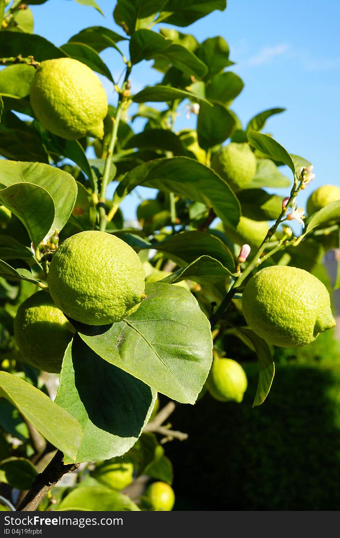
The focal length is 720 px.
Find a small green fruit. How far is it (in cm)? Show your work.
Location: (226, 380)
Opposite edges: (216, 355), (234, 400)
Size in the image = √((234 − 216)² + (400 − 355)²) = 48 px
Actual size ≈ 5.8 cm
Distance = focal length × actual size / size in the image = 720 × 5.8 / 48 = 87.0 cm
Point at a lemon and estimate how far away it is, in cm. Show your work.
Location: (96, 278)
Opposite edges: (53, 257), (141, 300)
Size in the image = √((141 − 53)² + (300 − 257)²) = 98 px
Actual size ≈ 6.5 cm
Distance = focal length × actual size / size in the image = 720 × 6.5 / 98 = 47.8 cm
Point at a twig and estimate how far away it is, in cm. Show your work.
Location: (46, 482)
Opposite edges: (21, 511), (63, 454)
Size in the image = √((63 − 21)² + (511 − 454)²) = 71 px
Actual size ≈ 5.4 cm
Distance = focal length × actual size / size in the image = 720 × 5.4 / 71 = 54.8 cm
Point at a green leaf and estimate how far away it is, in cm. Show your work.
Location: (162, 343)
Opposite edges: (80, 334), (209, 367)
Size in the image = √((209 − 80)² + (367 − 334)²) = 133 px
Actual size ≈ 9.1 cm
Distance = focal length × actual size / size in the image = 720 × 9.1 / 133 = 49.3 cm
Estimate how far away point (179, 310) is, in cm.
50.5
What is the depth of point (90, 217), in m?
0.673
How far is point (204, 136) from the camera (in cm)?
83.6
